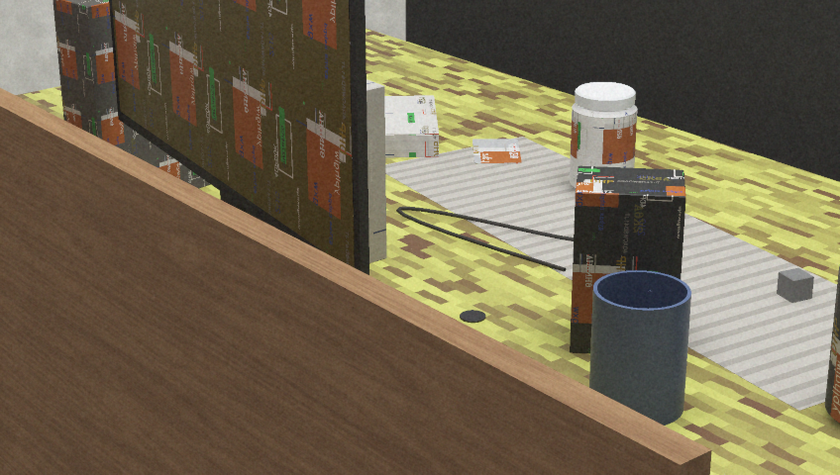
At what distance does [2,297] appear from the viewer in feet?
4.04

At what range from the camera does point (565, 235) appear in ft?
5.28

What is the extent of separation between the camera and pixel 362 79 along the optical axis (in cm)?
115.6

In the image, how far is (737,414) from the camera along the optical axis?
1259 mm

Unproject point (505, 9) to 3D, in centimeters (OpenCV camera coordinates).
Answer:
(12.3, -32.6, 227.0)

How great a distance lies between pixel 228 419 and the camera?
98.5 cm

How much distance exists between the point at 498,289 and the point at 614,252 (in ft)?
0.63

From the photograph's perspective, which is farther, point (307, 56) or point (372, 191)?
point (372, 191)

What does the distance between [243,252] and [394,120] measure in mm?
964

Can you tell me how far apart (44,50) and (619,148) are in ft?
8.19

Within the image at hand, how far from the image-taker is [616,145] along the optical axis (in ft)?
5.53

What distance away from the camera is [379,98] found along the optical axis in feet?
4.88

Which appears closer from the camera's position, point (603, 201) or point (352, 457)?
point (352, 457)

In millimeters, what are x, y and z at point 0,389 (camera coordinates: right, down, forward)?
(-339, 123, 1284)

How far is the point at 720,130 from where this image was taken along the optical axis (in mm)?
2005

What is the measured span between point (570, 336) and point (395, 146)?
19.77 inches

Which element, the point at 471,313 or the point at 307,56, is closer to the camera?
the point at 307,56
